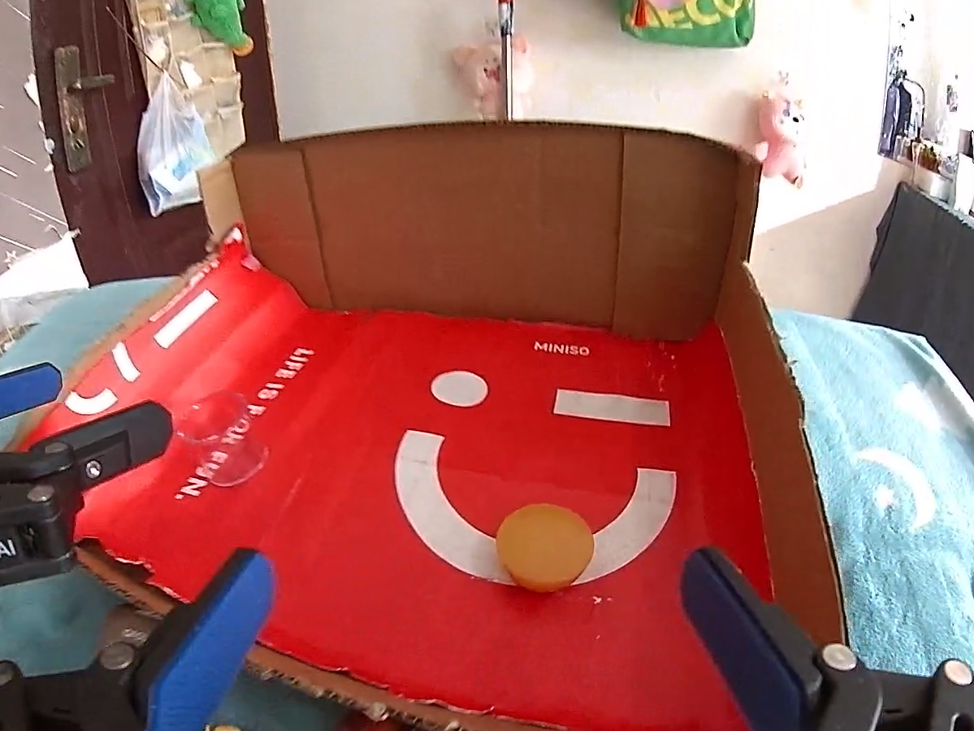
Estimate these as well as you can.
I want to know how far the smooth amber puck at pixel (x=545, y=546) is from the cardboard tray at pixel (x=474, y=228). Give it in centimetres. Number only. 20.9
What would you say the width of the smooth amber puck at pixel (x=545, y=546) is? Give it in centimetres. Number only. 3.7
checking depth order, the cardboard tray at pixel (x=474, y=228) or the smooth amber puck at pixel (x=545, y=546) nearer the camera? smooth amber puck
